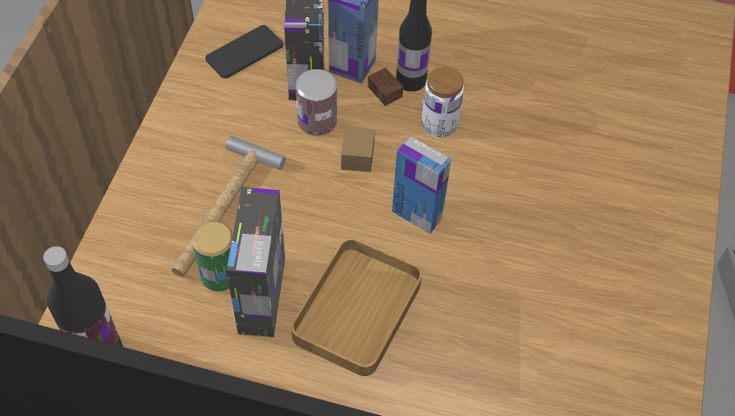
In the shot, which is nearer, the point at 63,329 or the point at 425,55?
the point at 63,329

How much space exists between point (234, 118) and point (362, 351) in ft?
1.767

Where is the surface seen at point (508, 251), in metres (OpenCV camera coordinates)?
(0.244, 0.076, 1.707)

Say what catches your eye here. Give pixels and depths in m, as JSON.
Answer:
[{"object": "tray", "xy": [356, 306], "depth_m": 1.637}, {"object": "box", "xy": [420, 184], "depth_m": 1.626}]

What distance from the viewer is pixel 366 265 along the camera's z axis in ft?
5.515

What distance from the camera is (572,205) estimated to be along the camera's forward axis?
1.764 meters

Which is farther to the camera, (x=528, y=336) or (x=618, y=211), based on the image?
(x=618, y=211)

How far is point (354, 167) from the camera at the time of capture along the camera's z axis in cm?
178.7

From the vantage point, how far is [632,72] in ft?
6.386

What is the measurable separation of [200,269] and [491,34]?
79.4 centimetres

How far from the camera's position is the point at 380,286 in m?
1.659

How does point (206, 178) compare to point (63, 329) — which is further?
point (206, 178)

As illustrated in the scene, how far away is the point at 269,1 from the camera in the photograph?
203.1 centimetres

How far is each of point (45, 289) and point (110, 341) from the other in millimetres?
620

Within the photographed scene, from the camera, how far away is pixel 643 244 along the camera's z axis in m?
1.722

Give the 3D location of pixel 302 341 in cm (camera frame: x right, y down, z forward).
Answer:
(-10.5, 21.4, 157.5)

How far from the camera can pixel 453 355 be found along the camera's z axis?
1.594 meters

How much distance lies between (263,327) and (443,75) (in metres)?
0.553
